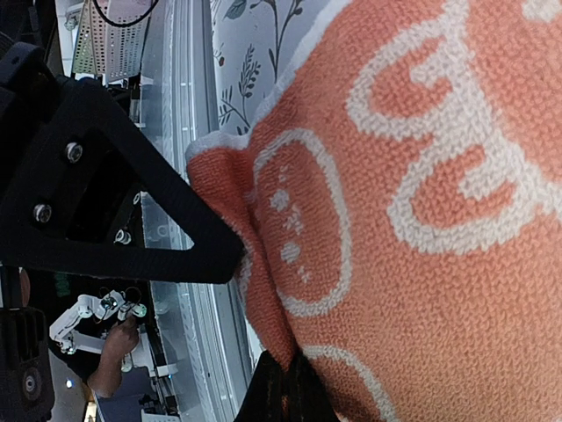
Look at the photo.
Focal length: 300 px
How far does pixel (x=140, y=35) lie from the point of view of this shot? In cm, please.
64.3 cm or so.

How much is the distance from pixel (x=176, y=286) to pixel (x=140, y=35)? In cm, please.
Around 69.7 cm.

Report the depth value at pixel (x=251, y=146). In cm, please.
I'd say 9.7 cm.

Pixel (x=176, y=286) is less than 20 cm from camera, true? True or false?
false

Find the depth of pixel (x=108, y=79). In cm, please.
Somewhere near 75.1 cm.

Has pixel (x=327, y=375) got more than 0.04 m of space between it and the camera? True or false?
true

